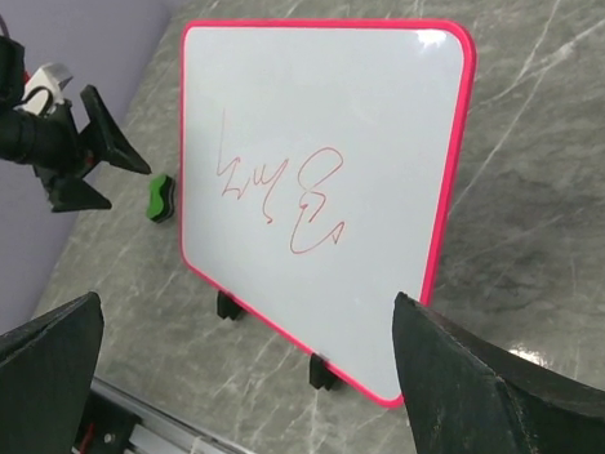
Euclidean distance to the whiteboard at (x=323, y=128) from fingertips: 10.8 inches
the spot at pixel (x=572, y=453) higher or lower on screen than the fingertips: lower
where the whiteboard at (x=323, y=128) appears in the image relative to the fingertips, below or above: above
